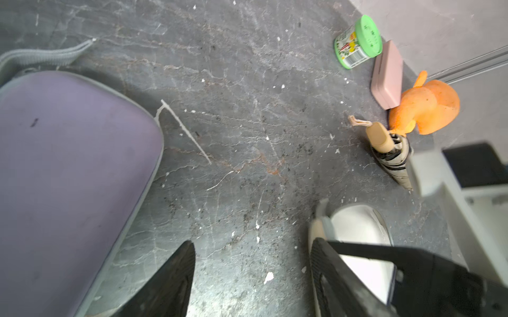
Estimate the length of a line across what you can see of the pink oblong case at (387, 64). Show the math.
Actual size ≈ 16.1 cm
Edges: (385, 109), (389, 40)
Size in the image = √((389 - 385)² + (109 - 40)²) = 69 px
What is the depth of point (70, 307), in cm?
8.7
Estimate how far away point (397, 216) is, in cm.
35.5
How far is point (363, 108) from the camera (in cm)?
35.7
